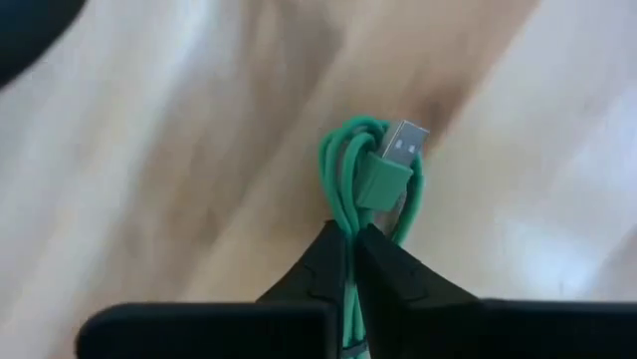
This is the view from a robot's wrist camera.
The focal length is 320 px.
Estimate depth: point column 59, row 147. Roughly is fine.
Roughly 9 cm

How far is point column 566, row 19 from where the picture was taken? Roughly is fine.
Roughly 10 cm

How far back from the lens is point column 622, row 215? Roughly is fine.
Roughly 12 cm

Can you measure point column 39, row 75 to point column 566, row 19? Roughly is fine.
Roughly 16 cm

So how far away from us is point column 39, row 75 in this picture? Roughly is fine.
Roughly 9 cm

